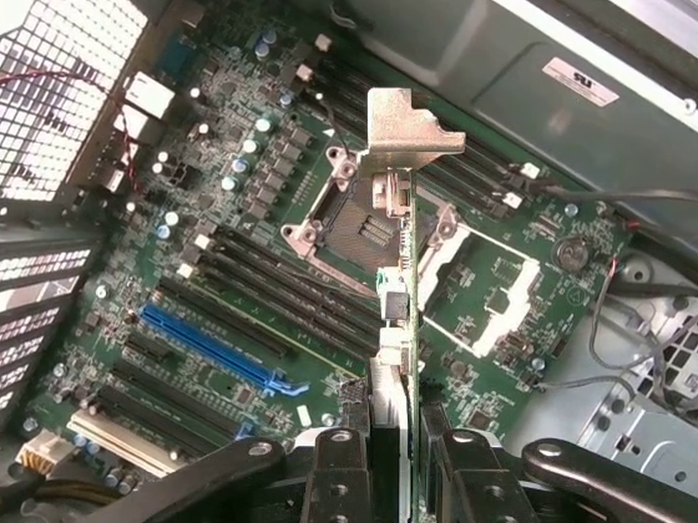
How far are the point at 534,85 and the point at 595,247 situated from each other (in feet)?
0.439

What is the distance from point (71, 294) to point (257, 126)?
0.155 meters

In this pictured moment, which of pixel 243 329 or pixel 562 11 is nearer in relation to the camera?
pixel 562 11

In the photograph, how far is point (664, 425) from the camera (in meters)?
0.234

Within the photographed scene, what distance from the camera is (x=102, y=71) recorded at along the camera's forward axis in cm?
25.1

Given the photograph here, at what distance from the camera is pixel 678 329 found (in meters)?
0.318

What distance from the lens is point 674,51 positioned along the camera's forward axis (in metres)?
0.151

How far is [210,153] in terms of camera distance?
30.5 cm

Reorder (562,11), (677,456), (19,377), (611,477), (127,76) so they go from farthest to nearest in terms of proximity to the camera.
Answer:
(19,377), (127,76), (677,456), (562,11), (611,477)

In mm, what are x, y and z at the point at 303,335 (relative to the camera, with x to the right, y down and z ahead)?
(-28, 47, 311)

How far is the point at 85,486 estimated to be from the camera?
31.0 centimetres

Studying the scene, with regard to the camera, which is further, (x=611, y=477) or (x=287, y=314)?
(x=287, y=314)

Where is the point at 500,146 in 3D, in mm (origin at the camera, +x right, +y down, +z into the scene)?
(94, -71, 300)

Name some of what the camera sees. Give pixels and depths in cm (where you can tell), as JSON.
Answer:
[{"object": "motherboard", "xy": [253, 239], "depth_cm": 30.8}, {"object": "gpu", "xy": [395, 204]}]

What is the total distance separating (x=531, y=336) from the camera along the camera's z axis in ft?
1.024

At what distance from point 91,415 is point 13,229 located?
0.136m

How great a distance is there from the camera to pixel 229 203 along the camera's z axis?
307 mm

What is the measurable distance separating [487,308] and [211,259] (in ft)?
0.576
